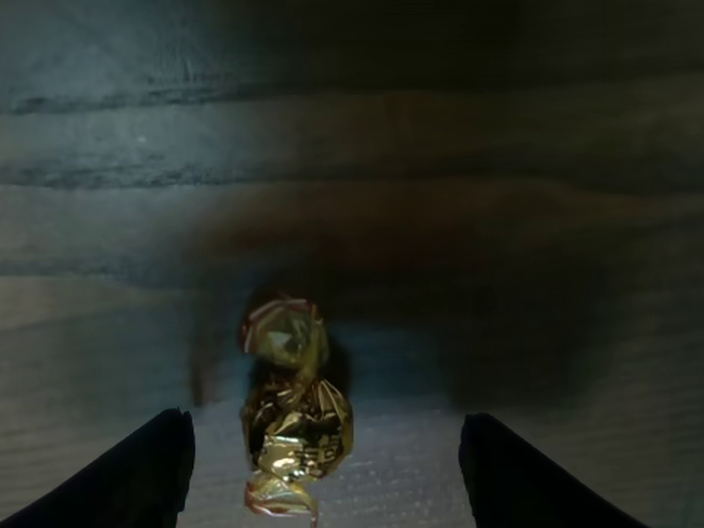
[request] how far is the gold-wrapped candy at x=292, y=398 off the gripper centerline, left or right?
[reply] Left: 0.008 meters
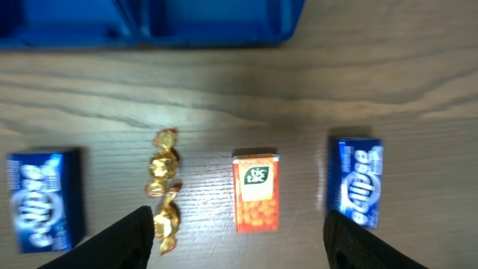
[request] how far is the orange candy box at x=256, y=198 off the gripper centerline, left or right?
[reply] Right: 0.013 meters
